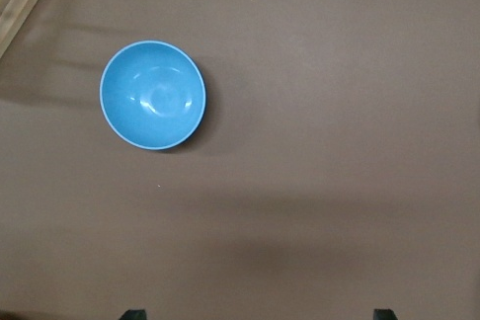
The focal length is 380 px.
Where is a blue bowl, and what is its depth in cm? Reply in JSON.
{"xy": [151, 84], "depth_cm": 51.1}
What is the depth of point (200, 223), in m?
0.55
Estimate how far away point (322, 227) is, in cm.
54.5
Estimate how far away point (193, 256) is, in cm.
55.6
